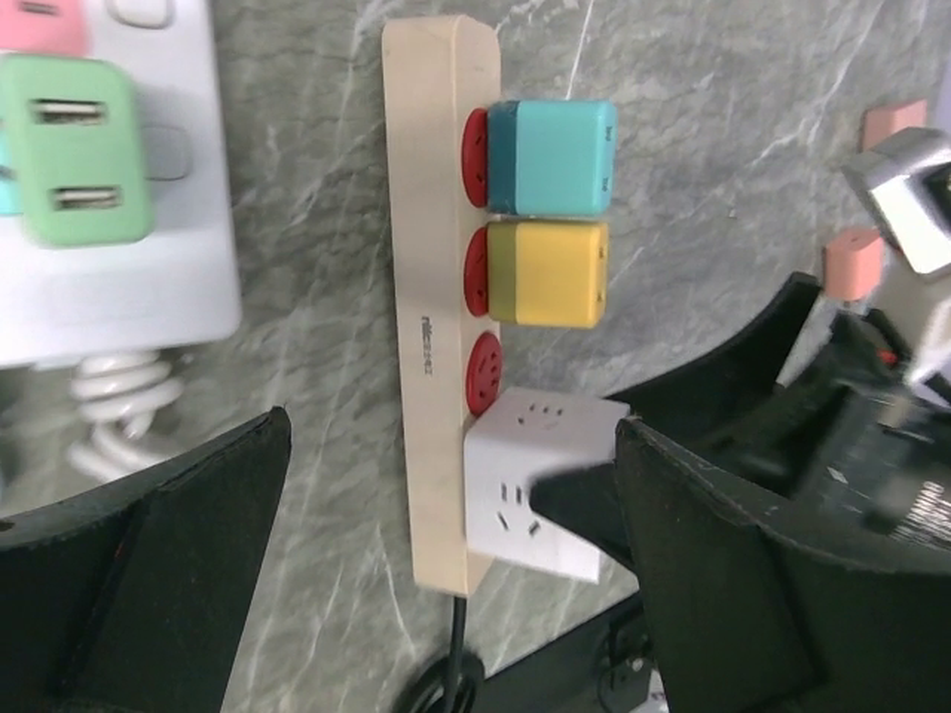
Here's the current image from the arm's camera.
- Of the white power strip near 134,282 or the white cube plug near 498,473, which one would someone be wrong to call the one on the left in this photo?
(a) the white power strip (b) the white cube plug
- b
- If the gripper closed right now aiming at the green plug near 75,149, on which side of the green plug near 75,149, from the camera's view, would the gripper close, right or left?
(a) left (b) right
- b
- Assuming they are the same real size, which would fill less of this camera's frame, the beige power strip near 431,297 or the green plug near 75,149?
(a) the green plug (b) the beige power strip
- b
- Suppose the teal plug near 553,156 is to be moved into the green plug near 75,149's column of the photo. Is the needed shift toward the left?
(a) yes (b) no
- a
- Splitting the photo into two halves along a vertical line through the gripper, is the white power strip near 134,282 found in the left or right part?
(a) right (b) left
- b
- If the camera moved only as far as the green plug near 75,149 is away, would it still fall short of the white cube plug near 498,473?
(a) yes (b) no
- a
